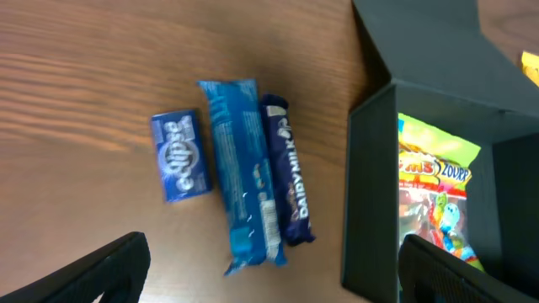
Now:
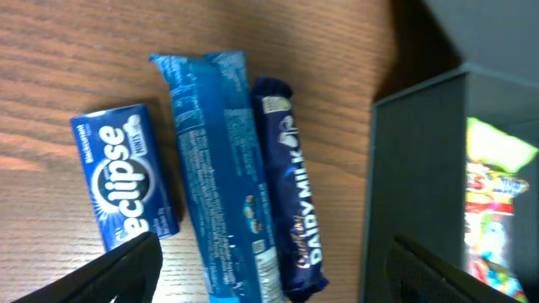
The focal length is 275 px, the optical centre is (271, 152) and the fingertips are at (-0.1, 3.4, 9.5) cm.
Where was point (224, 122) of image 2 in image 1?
[242, 118]
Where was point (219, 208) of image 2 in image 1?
[238, 171]
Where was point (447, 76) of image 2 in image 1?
[385, 88]
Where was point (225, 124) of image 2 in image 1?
[242, 120]
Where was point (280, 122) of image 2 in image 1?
[278, 122]
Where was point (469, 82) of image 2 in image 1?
[396, 91]
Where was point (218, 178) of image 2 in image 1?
[237, 153]
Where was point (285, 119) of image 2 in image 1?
[282, 120]
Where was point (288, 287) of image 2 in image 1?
[285, 233]
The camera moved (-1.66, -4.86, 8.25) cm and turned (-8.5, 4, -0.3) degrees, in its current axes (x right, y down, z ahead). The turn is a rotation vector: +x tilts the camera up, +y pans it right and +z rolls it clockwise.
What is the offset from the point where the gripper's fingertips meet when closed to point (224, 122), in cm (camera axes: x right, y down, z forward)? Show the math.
Match in image 1: (242, 118)
Lens distortion: small
With the camera's turn undone = (242, 118) rotated by (8.5, -4, 0.3) degrees = (221, 75)
Parallax in y = 75 - 122 = -47 px
Pixels from centre = 75 - 152 = -77 px
Depth = (focal length × move down - pixels from centre × move ahead) / parallax = (275 × (-4.86) - (-77) × 8.25) / (-47) = (-1336.5 - (-635.25)) / (-47) = -701.25 / (-47) = 14.9 cm
Right of the camera = (x - centre x) × depth / focal length = (224 - 271) × 14.9 / 275 = -2.5 cm
Down from the camera = (y - centre y) × depth / focal length = (122 - 152) × 14.9 / 275 = -1.6 cm
Offset = (right, down, depth) - fingertips = (-2.5, -1.6, 14.9) - (-0.1, 3.4, 9.5) = (-2.4, -5.0, 5.4) cm
Would the fingertips close on that exact spot? no
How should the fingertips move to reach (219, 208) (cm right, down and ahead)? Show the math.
Match in image 1: (238, 171)
Lens distortion: small
With the camera's turn undone = (238, 171) rotated by (8.5, -4, 0.3) degrees = (218, 130)
Parallax in y = 130 - 208 = -78 px
Pixels from centre = 130 - 152 = -22 px
Depth = (focal length × move down - pixels from centre × move ahead) / parallax = (275 × (-4.86) - (-22) × 8.25) / (-78) = (-1336.5 - (-181.5)) / (-78) = -1155 / (-78) = 14.8 cm
Right of the camera = (x - centre x) × depth / focal length = (219 - 271) × 14.8 / 275 = -2.8 cm
Down from the camera = (y - centre y) × depth / focal length = (208 - 152) × 14.8 / 275 = 3.0 cm
Offset = (right, down, depth) - fingertips = (-2.8, 3.0, 14.8) - (-0.1, 3.4, 9.5) = (-2.7, -0.4, 5.3) cm
Would the fingertips close on that exact spot? no
